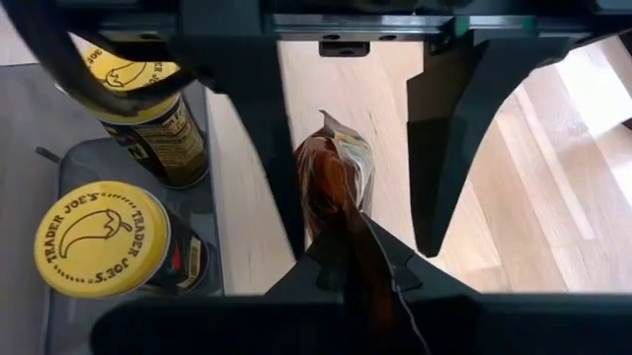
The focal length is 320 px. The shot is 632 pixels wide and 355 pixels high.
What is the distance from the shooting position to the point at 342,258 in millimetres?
73

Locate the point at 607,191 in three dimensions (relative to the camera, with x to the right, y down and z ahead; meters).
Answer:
(0.272, 0.014, 0.294)

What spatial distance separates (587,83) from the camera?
0.338 m

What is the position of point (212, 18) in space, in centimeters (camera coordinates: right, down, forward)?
(-2.6, -4.0, 8.1)

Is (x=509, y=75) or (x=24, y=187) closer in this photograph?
(x=509, y=75)

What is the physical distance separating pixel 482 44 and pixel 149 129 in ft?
0.537

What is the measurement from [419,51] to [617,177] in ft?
0.733

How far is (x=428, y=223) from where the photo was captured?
0.381ft

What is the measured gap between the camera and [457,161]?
10.7cm

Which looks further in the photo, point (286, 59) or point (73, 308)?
point (286, 59)

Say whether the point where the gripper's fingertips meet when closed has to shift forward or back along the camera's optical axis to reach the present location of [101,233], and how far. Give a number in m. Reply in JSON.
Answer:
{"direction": "forward", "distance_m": 0.022}

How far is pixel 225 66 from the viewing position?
8.5 centimetres

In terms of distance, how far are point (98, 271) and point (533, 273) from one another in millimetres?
301

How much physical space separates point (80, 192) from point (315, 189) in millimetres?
104

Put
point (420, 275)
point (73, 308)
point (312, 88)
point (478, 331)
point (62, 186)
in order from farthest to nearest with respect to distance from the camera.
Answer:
point (312, 88) > point (62, 186) > point (73, 308) > point (420, 275) > point (478, 331)

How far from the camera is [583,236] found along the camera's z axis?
0.276 meters

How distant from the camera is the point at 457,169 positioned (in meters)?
0.108

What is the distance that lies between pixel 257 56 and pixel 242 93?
12mm

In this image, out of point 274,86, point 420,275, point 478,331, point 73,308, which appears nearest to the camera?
point 478,331

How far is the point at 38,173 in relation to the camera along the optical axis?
9.43 inches

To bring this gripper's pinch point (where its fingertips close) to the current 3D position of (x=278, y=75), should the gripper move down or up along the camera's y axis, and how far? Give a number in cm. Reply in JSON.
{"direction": "up", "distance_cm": 4.7}

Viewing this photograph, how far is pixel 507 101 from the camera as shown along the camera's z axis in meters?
0.320

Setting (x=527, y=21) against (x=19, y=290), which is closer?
(x=527, y=21)

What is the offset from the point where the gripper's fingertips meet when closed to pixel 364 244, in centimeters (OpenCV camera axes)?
(0.3, -0.1, -2.6)

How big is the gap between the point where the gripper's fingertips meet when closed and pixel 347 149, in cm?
2.9

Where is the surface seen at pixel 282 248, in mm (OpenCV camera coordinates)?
(-25, 56, 250)

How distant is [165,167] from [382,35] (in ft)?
0.560
